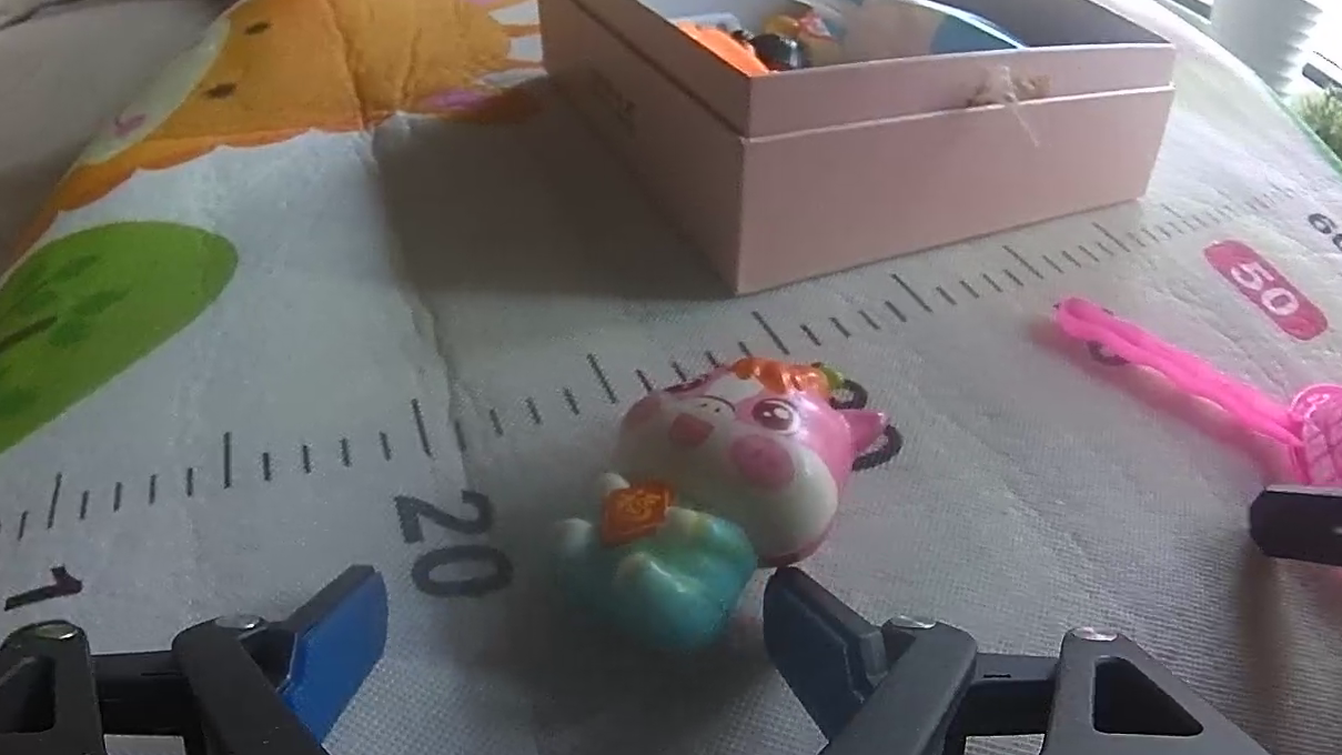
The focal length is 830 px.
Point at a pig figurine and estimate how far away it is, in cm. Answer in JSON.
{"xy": [732, 461], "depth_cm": 14.3}
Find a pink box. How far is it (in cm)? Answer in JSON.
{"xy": [811, 170], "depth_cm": 21.7}
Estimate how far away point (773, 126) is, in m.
0.207
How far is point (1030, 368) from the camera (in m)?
0.211
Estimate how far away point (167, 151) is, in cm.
34.4
